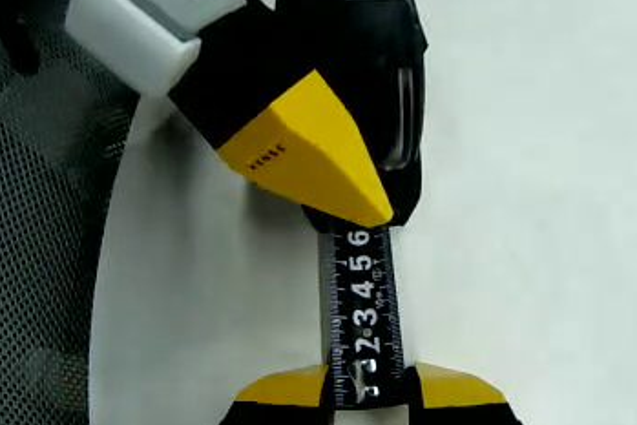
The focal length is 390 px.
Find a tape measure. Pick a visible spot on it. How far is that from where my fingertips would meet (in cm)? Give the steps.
Where the fingertips would meet: at (371, 364), depth ≈ 12.5 cm
Tape measure: at (367, 362), depth ≈ 11.8 cm
Ahead = object depth - fingertip depth = 11.8 - 12.5 = -0.7 cm
Right of the fingertips ≈ -0.2 cm
Down from the fingertips ≈ -0.4 cm
Distance = sqrt(ahead^2 + right^2 + down^2) = sqrt((-0.7)^2 + (-0.2)^2 + (-0.4)^2) = 0.8 cm
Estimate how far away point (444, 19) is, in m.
0.225
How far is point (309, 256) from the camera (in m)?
0.152
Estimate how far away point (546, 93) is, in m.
0.191
